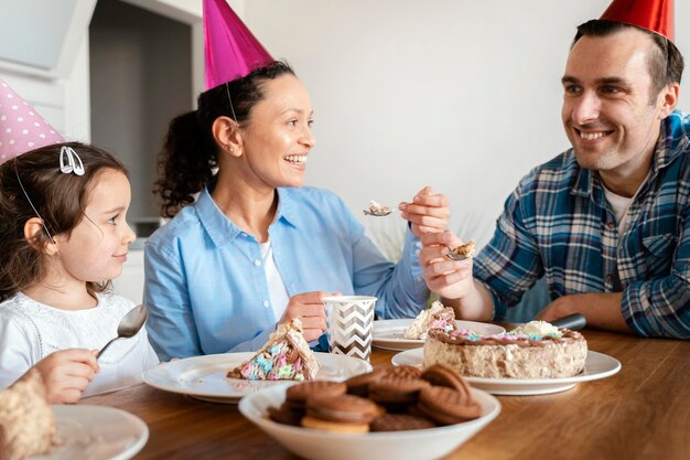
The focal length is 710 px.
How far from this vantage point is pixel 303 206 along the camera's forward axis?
1.92m

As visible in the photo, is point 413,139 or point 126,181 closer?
point 126,181

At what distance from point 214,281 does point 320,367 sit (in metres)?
0.68

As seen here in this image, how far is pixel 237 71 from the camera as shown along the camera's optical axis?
69.6 inches

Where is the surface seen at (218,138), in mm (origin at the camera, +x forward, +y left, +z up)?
(1827, 324, 235)

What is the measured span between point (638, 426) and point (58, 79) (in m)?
2.88

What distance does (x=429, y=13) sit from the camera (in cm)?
369

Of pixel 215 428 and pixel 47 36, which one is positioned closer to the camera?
pixel 215 428

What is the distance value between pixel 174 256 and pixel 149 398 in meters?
0.70

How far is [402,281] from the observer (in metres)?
1.74

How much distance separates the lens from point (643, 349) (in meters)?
1.33

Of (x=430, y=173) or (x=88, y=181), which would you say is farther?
(x=430, y=173)

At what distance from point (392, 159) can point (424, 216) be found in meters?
2.35

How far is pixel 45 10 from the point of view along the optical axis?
284 centimetres

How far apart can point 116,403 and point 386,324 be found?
2.20 ft

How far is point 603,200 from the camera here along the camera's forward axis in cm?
185

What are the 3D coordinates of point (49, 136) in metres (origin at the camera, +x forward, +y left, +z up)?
(1.50, 0.62, 0.20)

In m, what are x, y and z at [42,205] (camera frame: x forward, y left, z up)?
(1.33, 0.57, 0.05)

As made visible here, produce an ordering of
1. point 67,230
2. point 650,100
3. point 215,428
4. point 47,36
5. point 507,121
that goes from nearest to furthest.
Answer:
1. point 215,428
2. point 67,230
3. point 650,100
4. point 47,36
5. point 507,121

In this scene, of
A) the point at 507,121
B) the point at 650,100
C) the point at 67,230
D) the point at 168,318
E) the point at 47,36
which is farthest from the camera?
the point at 507,121

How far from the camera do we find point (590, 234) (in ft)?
6.14

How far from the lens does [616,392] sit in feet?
3.16

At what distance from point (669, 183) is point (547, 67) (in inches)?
68.8
